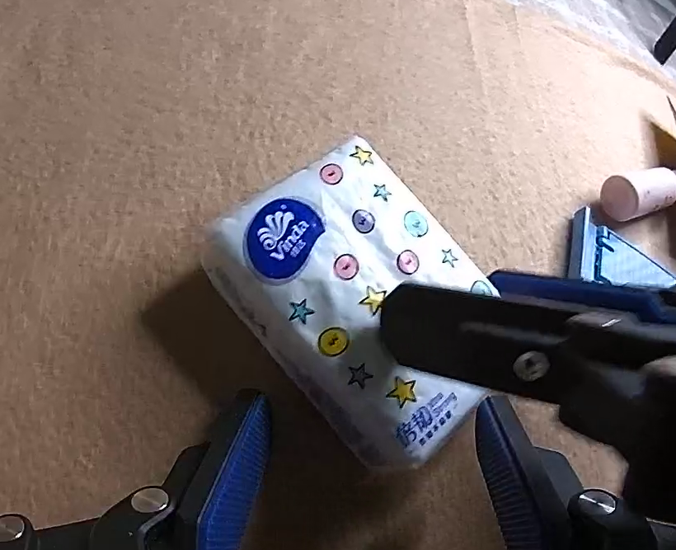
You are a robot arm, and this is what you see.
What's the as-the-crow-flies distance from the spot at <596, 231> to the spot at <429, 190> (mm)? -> They're about 79 mm apart.
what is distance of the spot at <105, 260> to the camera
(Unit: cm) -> Close to 12.9 cm.
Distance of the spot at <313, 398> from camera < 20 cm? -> yes
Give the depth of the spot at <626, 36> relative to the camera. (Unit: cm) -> About 29.4 cm.
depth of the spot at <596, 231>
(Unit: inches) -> Approximately 7.6 in.
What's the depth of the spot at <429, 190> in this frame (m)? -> It's about 0.173 m away.
